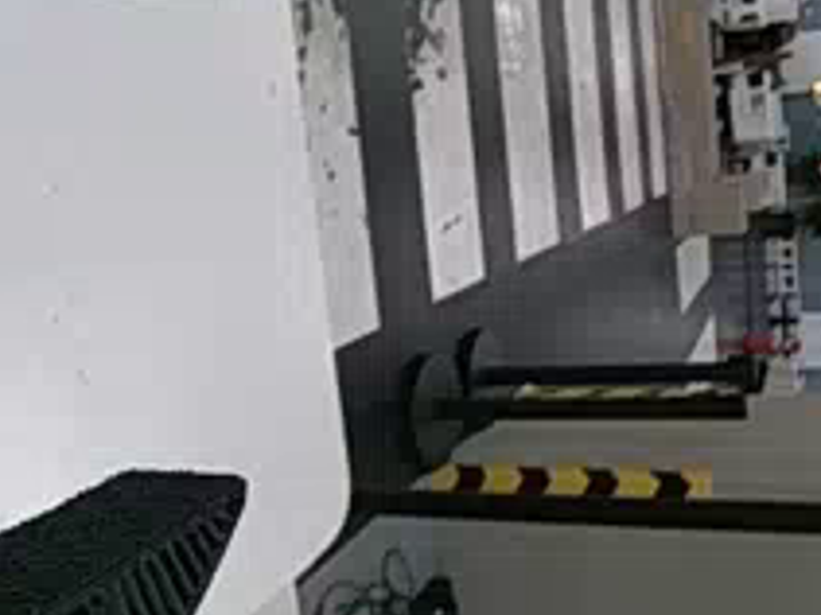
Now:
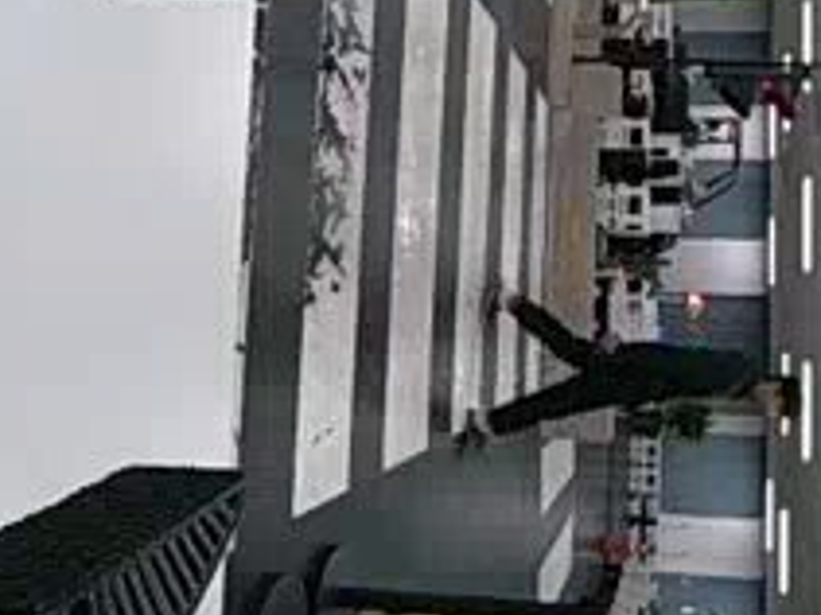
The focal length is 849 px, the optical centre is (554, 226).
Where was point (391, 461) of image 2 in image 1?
[523, 253]
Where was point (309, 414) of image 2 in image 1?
[434, 203]
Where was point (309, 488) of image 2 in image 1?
[445, 274]
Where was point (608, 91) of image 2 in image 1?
out of view
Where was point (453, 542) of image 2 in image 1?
[597, 334]
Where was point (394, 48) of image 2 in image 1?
out of view
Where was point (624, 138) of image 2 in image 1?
out of view
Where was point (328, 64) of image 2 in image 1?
out of view
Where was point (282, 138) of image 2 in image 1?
out of view
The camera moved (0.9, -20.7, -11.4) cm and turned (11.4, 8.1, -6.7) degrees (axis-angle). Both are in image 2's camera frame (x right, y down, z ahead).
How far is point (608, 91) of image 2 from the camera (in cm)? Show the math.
Match in image 1: out of view, so can't triangulate
Depth ~ 705.5 cm
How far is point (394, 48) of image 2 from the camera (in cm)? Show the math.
Match in image 1: out of view, so can't triangulate
Depth ~ 324.1 cm
